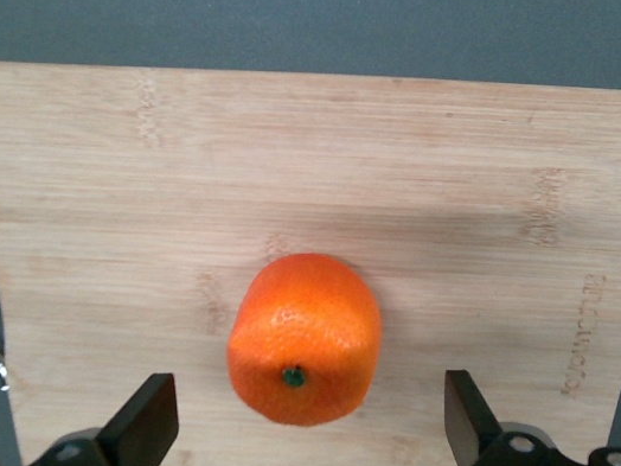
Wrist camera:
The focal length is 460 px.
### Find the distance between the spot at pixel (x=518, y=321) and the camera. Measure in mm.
The estimated depth of the spot at pixel (x=518, y=321) from the camera is 220 millimeters.

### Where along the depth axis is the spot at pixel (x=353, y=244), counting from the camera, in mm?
Relative to the camera, the spot at pixel (x=353, y=244) sits at a depth of 217 millimeters.

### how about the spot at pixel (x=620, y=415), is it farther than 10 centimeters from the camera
yes

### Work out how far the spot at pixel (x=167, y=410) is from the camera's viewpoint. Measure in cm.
In camera coordinates, the spot at pixel (x=167, y=410) has a depth of 15.0 centimeters.

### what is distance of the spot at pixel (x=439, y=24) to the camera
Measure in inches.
The spot at pixel (x=439, y=24) has a depth from the camera of 7.7 inches.

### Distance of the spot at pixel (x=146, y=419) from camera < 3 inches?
no

